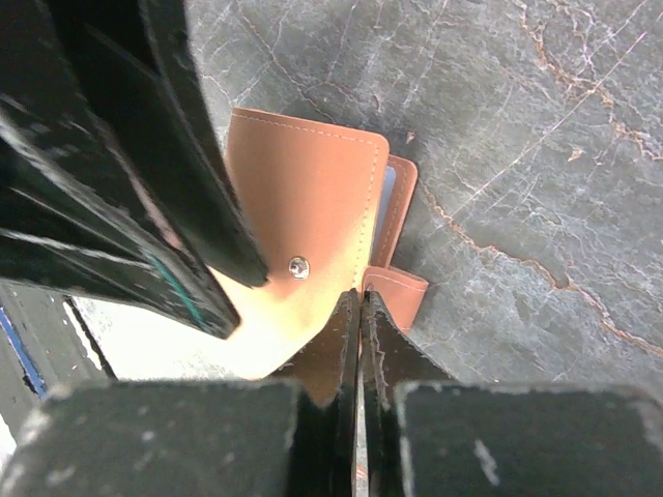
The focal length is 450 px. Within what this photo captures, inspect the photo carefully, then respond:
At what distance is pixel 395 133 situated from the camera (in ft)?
0.557

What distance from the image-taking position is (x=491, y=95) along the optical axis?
151 mm

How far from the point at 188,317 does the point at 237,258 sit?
0.025 meters

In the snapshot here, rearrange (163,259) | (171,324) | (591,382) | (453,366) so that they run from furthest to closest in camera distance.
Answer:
(171,324) > (453,366) > (591,382) > (163,259)

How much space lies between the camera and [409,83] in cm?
16.5

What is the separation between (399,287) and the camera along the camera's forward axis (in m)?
0.160

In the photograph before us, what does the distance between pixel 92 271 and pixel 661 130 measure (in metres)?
0.178

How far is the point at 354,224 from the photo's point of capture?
153 mm

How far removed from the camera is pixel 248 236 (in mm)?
150

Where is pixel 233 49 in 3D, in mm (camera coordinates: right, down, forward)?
(-43, -88, 201)

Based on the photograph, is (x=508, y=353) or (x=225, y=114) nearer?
(x=508, y=353)

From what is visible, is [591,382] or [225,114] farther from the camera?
[225,114]

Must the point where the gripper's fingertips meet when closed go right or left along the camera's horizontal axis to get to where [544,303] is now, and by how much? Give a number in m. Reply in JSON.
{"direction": "right", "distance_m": 0.064}

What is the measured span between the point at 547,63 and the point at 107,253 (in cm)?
14.6

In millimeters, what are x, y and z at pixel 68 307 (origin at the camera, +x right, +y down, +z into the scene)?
(-157, 35, 280)

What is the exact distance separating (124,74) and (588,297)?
0.508ft

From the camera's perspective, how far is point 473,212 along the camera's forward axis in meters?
0.159

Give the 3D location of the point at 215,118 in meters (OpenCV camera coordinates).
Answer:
(-0.052, -0.060, 0.210)

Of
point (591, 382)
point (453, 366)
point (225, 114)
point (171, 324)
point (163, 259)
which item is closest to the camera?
point (163, 259)

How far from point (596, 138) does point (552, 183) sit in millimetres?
19

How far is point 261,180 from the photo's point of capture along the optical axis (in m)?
0.165

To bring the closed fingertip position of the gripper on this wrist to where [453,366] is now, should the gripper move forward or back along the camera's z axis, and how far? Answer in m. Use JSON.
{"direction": "forward", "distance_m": 0.021}

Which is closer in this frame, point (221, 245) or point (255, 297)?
point (221, 245)

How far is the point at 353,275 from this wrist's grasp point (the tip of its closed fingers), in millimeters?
11

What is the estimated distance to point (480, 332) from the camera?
16.3cm

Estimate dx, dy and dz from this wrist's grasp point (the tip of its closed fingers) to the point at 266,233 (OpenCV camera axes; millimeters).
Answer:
(-34, -23, 18)

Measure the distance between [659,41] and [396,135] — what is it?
88mm
